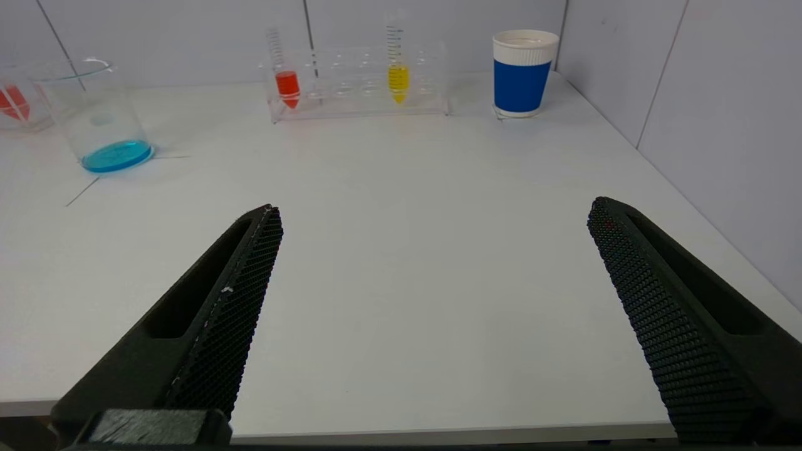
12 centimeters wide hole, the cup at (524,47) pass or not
yes

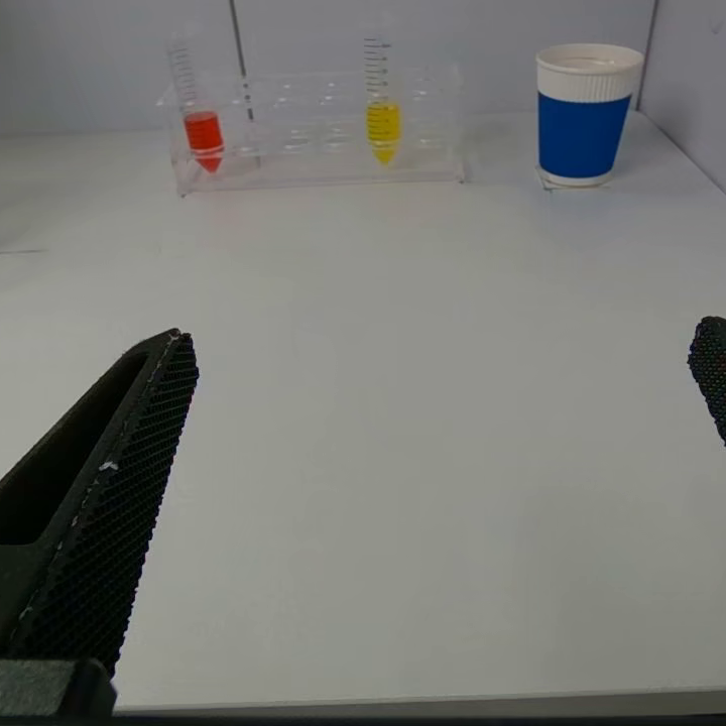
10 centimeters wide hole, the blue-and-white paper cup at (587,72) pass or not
yes

